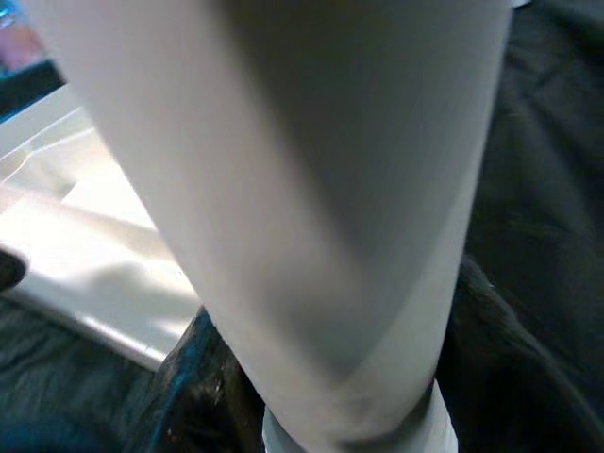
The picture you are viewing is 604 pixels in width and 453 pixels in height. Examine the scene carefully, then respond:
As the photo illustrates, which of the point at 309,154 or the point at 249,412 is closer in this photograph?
the point at 309,154

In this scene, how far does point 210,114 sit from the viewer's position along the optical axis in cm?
3.8

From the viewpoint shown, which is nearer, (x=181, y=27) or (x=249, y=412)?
(x=181, y=27)

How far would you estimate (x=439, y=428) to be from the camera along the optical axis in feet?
0.229

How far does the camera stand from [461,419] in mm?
63

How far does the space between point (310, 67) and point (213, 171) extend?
0.61 inches

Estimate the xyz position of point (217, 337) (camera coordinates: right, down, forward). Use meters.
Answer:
(-0.014, 0.019, 0.063)

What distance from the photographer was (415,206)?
4.9 centimetres

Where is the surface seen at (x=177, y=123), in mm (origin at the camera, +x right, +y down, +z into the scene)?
(-13, -10, 40)

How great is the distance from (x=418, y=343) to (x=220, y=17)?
0.048 meters

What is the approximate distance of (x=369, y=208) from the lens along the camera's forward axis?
46 millimetres

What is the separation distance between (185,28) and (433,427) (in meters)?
0.073

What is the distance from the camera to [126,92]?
40 mm

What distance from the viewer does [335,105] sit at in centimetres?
3.8

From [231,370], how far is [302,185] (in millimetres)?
35

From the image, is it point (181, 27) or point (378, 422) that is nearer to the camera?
point (181, 27)

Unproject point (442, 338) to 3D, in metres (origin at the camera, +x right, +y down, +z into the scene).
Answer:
(0.023, 0.019, 0.062)

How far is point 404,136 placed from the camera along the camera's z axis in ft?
0.138

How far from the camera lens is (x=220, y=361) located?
0.198 ft

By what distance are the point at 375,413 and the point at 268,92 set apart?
0.049 meters
